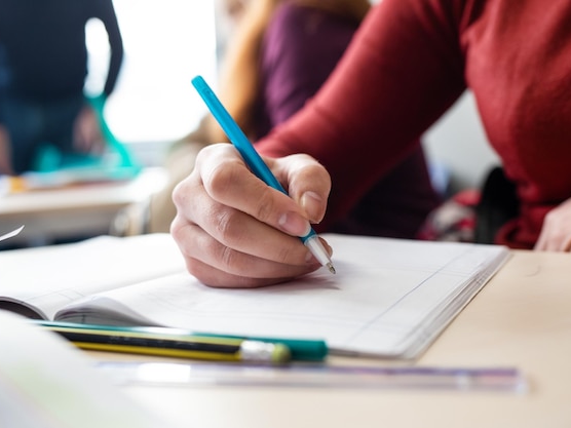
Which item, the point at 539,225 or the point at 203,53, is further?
the point at 203,53

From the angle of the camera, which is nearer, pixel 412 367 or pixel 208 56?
pixel 412 367

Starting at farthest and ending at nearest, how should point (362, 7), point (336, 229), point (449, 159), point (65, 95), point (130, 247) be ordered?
1. point (449, 159)
2. point (65, 95)
3. point (362, 7)
4. point (336, 229)
5. point (130, 247)

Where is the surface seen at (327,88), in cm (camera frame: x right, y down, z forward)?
(5, -15, 75)

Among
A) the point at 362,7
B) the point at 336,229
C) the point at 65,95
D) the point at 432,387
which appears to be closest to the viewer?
the point at 432,387

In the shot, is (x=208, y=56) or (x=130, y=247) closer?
(x=130, y=247)

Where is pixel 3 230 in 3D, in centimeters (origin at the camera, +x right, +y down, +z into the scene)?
(-46, 3, 102)

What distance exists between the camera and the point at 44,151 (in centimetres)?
157

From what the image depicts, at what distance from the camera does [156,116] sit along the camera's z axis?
186 centimetres

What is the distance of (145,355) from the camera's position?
311mm

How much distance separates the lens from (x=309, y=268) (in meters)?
0.43

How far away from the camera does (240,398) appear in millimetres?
262

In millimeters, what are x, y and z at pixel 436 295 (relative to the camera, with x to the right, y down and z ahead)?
(91, 49, 379)

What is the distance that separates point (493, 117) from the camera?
64 centimetres

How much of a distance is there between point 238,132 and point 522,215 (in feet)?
1.40

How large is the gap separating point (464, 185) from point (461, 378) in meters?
1.84

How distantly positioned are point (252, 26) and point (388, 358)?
3.53ft

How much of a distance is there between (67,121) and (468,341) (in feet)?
4.58

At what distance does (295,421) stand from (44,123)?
56.8 inches

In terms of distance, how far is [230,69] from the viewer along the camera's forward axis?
127 centimetres

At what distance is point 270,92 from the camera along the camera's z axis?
4.00ft

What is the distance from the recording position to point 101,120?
154cm

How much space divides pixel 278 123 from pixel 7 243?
54cm
